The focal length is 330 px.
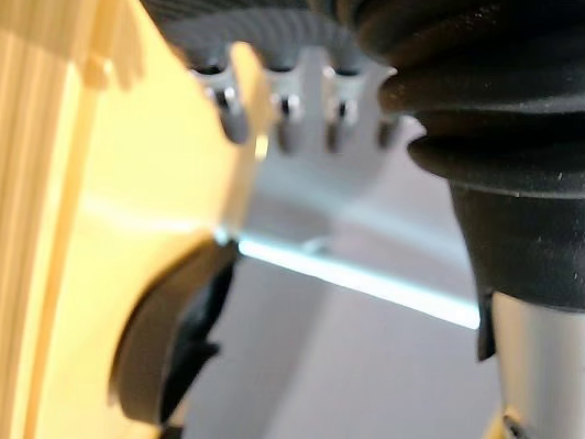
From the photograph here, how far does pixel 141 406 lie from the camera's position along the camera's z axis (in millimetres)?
292

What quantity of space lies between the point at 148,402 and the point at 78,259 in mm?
168

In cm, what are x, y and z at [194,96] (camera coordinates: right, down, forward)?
(-7.4, -9.3, 25.1)

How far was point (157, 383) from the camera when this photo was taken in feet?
0.922

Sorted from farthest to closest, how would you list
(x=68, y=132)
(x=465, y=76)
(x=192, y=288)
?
(x=192, y=288), (x=68, y=132), (x=465, y=76)

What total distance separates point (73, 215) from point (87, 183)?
0.017 metres

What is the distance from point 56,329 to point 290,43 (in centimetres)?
19.9

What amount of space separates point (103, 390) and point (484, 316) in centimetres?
32.2

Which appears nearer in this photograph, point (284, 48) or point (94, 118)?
point (284, 48)

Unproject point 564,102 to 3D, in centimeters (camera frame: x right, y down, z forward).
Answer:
(3.5, -1.5, 4.2)

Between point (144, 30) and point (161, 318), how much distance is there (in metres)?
0.223

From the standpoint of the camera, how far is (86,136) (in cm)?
15.9

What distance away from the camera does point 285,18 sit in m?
0.081

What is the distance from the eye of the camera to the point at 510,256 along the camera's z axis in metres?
0.057

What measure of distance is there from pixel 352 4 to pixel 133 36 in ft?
0.466

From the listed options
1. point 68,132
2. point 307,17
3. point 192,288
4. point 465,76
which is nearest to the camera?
point 465,76

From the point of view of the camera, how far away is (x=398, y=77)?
0.061 meters

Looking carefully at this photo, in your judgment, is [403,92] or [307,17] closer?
[403,92]

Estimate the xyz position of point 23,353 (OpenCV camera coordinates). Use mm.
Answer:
(-145, 73, 184)

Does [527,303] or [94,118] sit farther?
[94,118]

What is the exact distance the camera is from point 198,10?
81mm

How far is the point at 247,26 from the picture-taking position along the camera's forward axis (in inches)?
3.37

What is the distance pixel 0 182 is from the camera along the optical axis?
0.537 feet
